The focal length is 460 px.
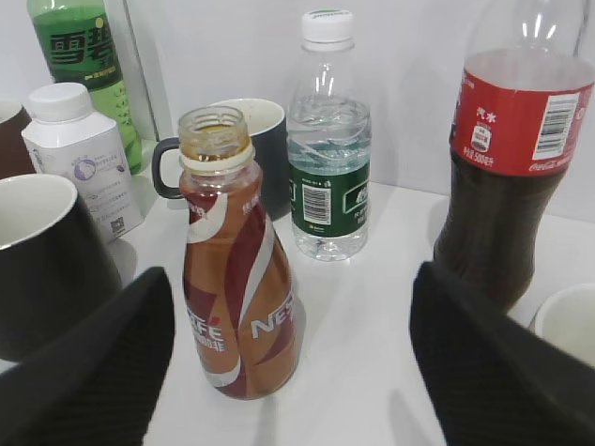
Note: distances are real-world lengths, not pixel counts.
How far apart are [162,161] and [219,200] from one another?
28.6cm

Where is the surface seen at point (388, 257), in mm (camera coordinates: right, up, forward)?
(67, -26, 344)

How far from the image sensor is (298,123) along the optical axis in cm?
29.8

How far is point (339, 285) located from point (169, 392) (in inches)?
5.01

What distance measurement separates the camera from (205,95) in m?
0.462

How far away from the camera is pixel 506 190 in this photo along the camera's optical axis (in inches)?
9.30

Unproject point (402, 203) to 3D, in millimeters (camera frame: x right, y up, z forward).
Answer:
(91, 17, 400)

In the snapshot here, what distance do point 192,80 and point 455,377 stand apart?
0.424m

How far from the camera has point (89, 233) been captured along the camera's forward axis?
0.938 feet

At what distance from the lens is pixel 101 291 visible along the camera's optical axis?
0.976ft

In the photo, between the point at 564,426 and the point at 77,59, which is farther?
the point at 77,59

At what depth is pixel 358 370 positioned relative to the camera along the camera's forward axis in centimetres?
26.8

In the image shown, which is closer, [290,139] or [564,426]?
[564,426]

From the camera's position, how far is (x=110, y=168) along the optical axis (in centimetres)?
35.0

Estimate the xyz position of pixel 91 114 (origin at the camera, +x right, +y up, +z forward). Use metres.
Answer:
(-0.150, 0.080, 0.336)

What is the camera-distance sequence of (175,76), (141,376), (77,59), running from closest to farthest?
(141,376), (77,59), (175,76)

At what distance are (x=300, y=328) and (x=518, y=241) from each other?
138mm

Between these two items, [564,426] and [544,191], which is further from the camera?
[544,191]

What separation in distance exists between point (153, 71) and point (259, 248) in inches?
13.33

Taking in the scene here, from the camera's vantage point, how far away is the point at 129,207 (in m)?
0.380

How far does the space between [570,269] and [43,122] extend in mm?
383

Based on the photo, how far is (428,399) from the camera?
0.826ft

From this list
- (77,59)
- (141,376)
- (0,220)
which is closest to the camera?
(141,376)
